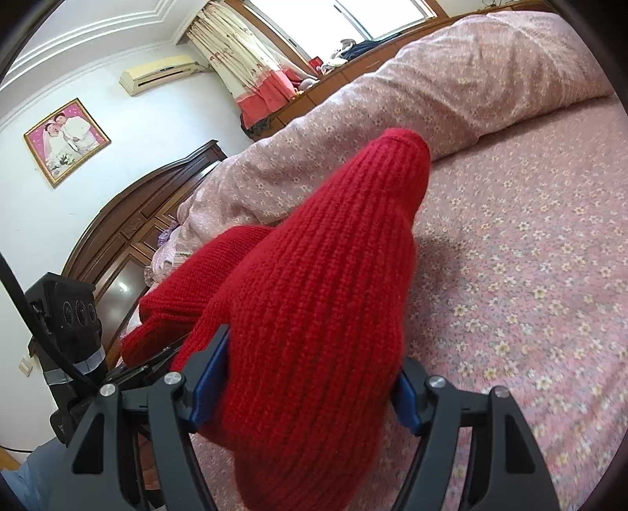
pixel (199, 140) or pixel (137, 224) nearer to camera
pixel (137, 224)
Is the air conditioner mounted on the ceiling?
No, on the wall
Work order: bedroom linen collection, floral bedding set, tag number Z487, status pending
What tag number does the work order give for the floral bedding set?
The tag number for the floral bedding set is Z487.
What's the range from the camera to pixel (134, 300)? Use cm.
105.9 centimetres
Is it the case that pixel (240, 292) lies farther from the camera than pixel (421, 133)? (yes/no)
no
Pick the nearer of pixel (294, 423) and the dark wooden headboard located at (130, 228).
pixel (294, 423)
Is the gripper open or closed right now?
Open, around a knitted item
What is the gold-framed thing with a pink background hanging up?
A framed photo of a couple
